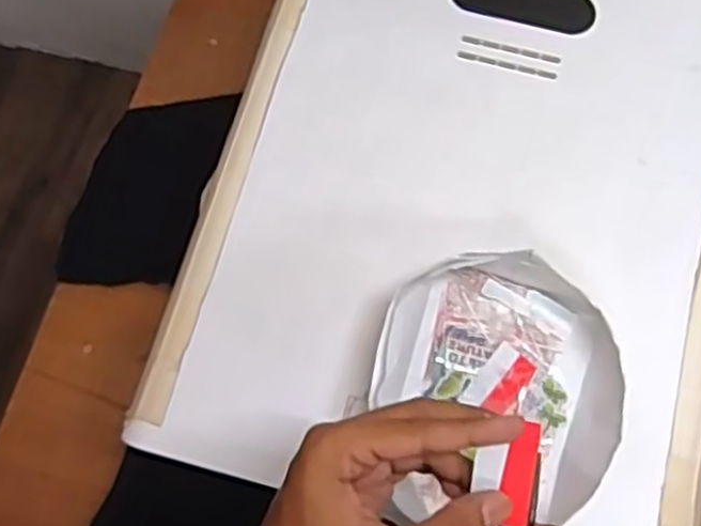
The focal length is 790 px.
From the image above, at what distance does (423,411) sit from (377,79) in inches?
12.96

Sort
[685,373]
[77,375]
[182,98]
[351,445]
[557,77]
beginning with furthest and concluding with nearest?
1. [182,98]
2. [77,375]
3. [557,77]
4. [685,373]
5. [351,445]

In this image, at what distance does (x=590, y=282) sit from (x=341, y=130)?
22.6cm

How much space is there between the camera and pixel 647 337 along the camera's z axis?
1.891ft

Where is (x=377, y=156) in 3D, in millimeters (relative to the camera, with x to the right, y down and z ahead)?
(22, -85, 623)

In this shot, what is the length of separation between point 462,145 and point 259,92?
17.0 centimetres

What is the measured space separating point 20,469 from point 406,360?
0.38 m

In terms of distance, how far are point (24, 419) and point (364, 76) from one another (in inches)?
16.78

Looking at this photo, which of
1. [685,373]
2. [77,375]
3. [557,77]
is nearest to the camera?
[685,373]

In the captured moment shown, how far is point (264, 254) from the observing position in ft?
1.99

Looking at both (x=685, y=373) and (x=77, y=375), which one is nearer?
(x=685, y=373)

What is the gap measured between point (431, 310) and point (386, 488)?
187mm

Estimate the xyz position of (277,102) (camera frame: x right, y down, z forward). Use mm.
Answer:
(-59, -131, 631)

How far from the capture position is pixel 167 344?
58.7 centimetres

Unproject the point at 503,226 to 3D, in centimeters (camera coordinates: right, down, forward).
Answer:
(11.9, -2.9, 60.4)

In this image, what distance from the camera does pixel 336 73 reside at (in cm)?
63.6

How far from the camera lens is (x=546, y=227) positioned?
1.972ft

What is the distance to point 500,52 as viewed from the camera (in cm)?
63.9

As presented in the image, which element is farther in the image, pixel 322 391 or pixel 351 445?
pixel 322 391

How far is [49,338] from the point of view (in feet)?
2.42

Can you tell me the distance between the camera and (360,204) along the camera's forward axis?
0.62 metres

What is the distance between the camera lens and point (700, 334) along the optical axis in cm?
57.1

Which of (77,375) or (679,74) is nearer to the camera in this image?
(679,74)
